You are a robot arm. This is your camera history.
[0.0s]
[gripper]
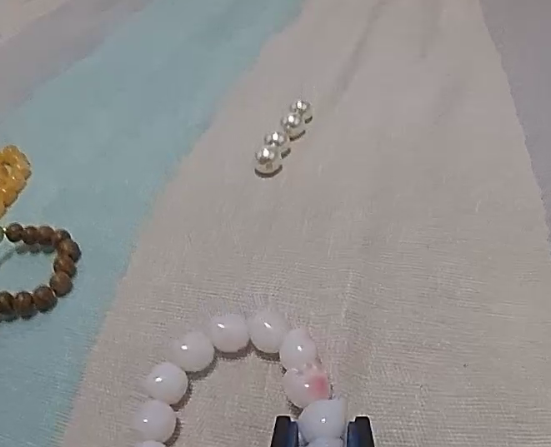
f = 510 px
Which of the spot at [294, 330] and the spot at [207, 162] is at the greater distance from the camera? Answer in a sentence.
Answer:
Between the spot at [207, 162] and the spot at [294, 330], the one that lies farther from the camera is the spot at [207, 162].
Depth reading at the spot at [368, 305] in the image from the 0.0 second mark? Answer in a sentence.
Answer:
The spot at [368, 305] in the image from the 0.0 second mark sits 157 millimetres from the camera.
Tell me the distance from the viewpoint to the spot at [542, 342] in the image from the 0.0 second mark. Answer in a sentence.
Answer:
From where the picture was taken, the spot at [542, 342] in the image from the 0.0 second mark is about 140 millimetres away.
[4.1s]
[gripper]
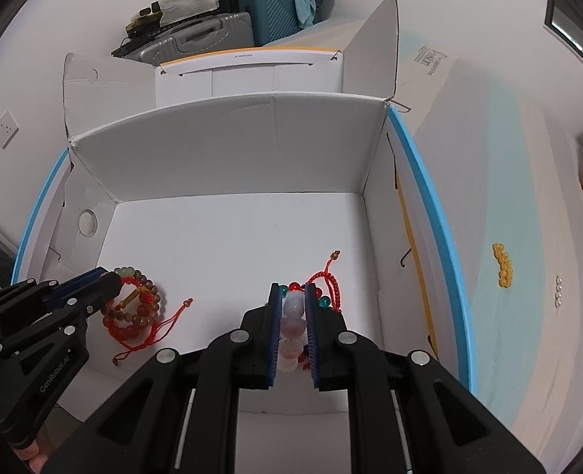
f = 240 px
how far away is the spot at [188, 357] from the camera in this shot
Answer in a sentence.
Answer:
Looking through the camera, the spot at [188, 357] is about 69 millimetres away.
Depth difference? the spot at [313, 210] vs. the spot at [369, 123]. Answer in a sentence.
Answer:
The extra depth of the spot at [313, 210] over the spot at [369, 123] is 72 millimetres.
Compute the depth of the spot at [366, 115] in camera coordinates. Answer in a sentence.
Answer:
Looking through the camera, the spot at [366, 115] is about 169 millimetres away.
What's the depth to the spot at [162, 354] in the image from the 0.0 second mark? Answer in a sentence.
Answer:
The estimated depth of the spot at [162, 354] in the image from the 0.0 second mark from the camera is 151 millimetres.
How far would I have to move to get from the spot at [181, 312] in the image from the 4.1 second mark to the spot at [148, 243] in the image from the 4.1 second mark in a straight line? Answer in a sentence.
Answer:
Measured in 3D, the distance from the spot at [181, 312] in the image from the 4.1 second mark to the spot at [148, 243] in the image from the 4.1 second mark is 94 millimetres.
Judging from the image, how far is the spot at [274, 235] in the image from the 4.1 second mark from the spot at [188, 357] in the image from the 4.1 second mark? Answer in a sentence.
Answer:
The spot at [188, 357] in the image from the 4.1 second mark lies at a distance from the spot at [274, 235] in the image from the 4.1 second mark of about 173 millimetres.
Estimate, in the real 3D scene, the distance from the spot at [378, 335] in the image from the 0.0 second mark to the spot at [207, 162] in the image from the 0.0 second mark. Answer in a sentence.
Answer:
The estimated distance from the spot at [207, 162] in the image from the 0.0 second mark to the spot at [378, 335] in the image from the 0.0 second mark is 114 millimetres.
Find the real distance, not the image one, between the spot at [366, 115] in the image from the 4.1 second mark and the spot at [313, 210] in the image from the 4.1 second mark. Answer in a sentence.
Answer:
The real-world distance between the spot at [366, 115] in the image from the 4.1 second mark and the spot at [313, 210] in the image from the 4.1 second mark is approximately 113 millimetres.
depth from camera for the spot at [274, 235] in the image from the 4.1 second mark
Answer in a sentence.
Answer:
The distance from the camera to the spot at [274, 235] in the image from the 4.1 second mark is 235 millimetres.
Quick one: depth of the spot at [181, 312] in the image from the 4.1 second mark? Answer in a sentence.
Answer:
The z-distance from the camera to the spot at [181, 312] in the image from the 4.1 second mark is 199 millimetres.
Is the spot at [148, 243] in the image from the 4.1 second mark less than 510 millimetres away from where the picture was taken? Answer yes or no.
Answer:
Yes.
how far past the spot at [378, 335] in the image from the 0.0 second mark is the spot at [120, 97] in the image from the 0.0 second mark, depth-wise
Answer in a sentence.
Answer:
With the spot at [378, 335] in the image from the 0.0 second mark set to zero depth, the spot at [120, 97] in the image from the 0.0 second mark sits at 143 millimetres.
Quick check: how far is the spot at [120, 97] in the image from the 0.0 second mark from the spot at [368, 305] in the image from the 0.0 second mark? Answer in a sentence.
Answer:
The actual distance between the spot at [120, 97] in the image from the 0.0 second mark and the spot at [368, 305] in the image from the 0.0 second mark is close to 207 millimetres.
